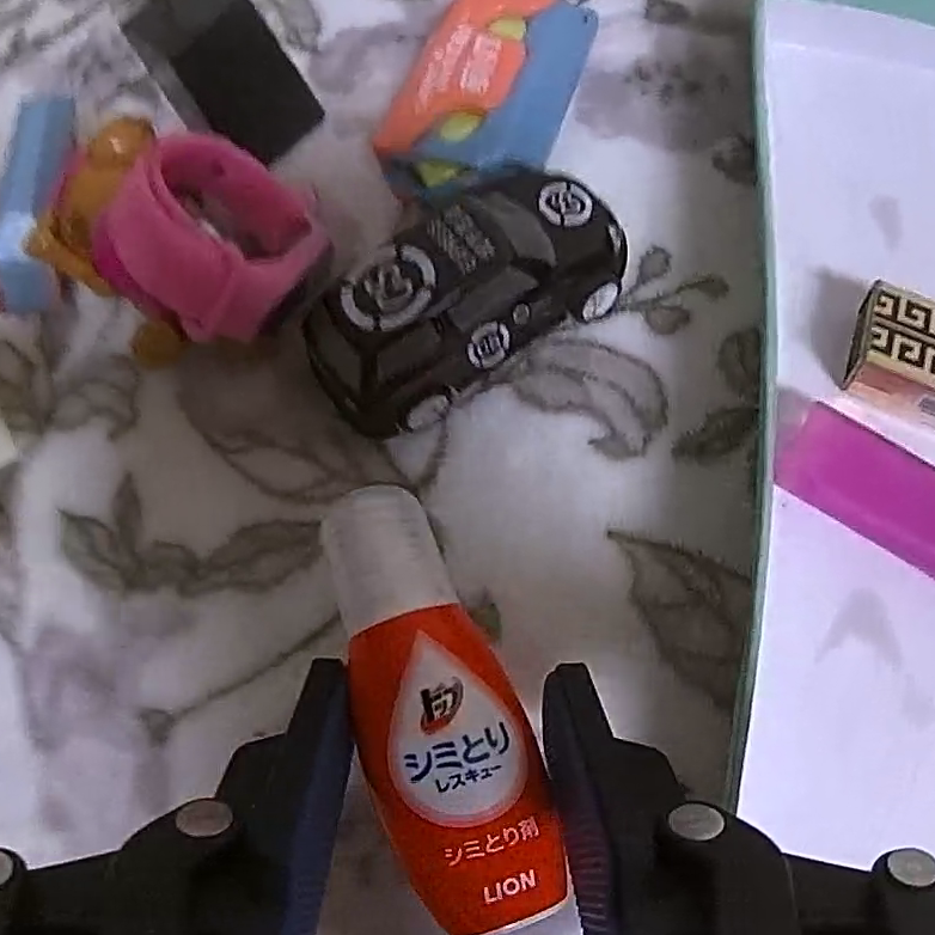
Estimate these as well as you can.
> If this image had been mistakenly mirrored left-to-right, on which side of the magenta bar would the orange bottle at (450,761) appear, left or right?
Right.
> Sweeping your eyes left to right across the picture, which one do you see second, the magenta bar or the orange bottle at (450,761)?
The magenta bar.
